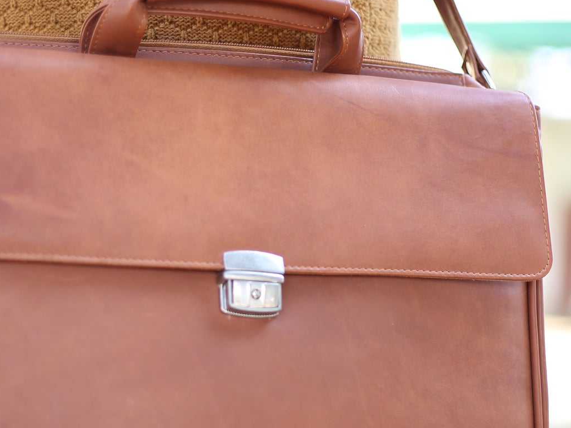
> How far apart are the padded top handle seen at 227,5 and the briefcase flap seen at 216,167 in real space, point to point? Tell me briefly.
3.8 in
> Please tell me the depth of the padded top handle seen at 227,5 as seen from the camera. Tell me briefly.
I'd estimate 38.1 in.
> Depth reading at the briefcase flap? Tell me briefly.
The depth is 38.3 in.
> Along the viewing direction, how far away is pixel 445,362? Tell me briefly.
About 39.5 in.
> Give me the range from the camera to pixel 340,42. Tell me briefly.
Estimated at 39.7 in.
